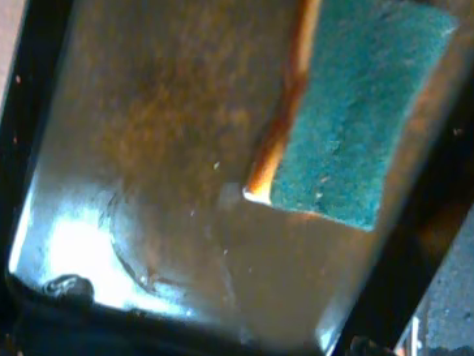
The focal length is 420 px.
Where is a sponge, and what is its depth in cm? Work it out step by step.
Position in the image: (370, 38)
Edge pixels: (285, 86), (404, 123)
Apparent span = sqrt((404 - 285)**2 + (123 - 86)**2) = 125 px
Real span ~ 5.0 cm
Depth = focal length * real span / apparent span = 420 * 5.0 / 125 = 16.8 cm
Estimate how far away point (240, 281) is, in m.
0.218
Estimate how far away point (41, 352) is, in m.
0.193
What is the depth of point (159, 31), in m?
0.183
